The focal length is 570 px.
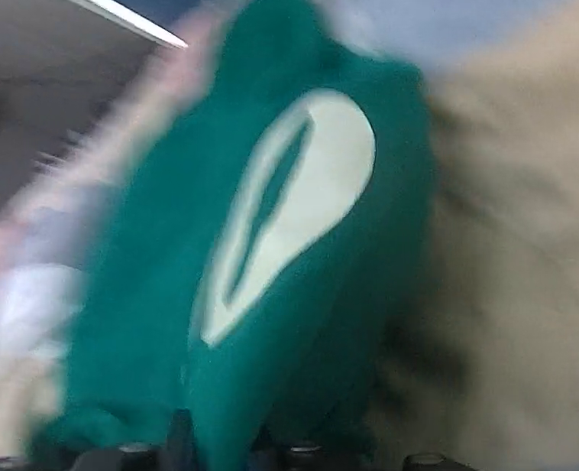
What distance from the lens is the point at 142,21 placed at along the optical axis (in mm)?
1519

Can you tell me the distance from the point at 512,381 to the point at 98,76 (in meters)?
1.61

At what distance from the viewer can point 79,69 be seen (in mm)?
1549

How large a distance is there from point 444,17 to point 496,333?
0.19m

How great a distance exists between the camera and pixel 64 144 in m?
1.71

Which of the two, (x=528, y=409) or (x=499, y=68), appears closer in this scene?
(x=528, y=409)

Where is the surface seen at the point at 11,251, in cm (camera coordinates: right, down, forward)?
(-49.3, 2.0, 93.4)

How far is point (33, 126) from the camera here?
165.1 cm

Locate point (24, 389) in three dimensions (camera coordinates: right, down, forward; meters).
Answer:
(-0.341, 0.196, 0.660)

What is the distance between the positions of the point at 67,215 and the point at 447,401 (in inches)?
30.83

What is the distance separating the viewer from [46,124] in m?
1.65

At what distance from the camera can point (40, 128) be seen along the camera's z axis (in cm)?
165.9

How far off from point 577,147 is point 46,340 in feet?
2.24

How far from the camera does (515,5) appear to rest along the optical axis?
259mm

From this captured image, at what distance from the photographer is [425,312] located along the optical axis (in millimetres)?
232

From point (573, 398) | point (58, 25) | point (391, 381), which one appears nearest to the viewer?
point (573, 398)

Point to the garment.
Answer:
[279, 241]

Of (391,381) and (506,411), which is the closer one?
(506,411)
